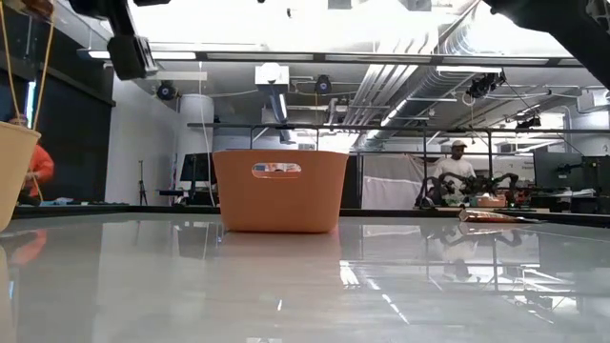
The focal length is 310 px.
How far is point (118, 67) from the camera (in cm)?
24.6
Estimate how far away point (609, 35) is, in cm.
31.9
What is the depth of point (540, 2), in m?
0.324
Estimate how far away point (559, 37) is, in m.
0.349
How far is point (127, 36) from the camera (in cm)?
24.3
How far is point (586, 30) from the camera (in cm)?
32.6
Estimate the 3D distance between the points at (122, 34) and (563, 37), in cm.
44.4
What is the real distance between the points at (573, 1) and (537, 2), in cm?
3.0
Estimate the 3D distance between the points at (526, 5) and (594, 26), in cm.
6.8
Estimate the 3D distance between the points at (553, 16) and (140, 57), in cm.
41.2
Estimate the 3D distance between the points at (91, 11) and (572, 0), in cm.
44.2
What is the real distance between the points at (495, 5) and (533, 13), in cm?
4.0
